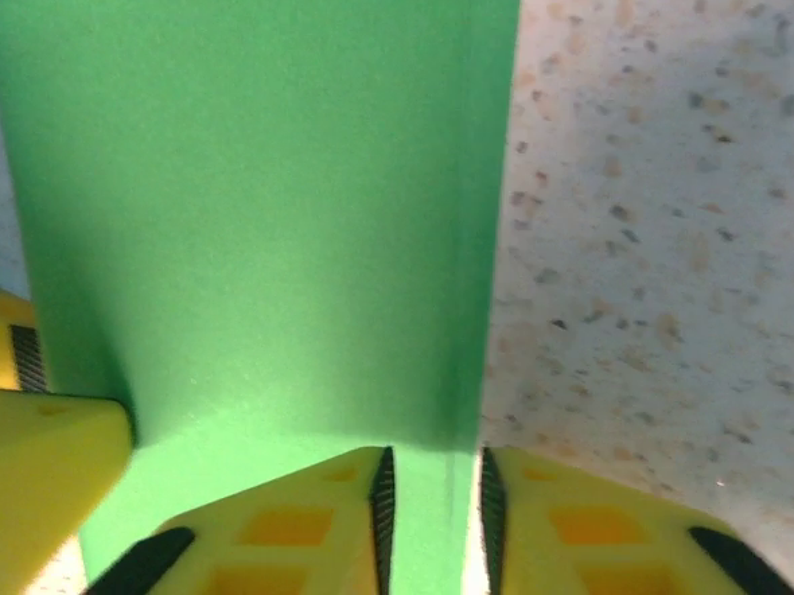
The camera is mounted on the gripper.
To line the hand up with the green sheet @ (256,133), how far left or right, and how far up or down? I need it in cm. No need to be exact. Just the number. Positive means right and up.
Answer:
(-3, +5)
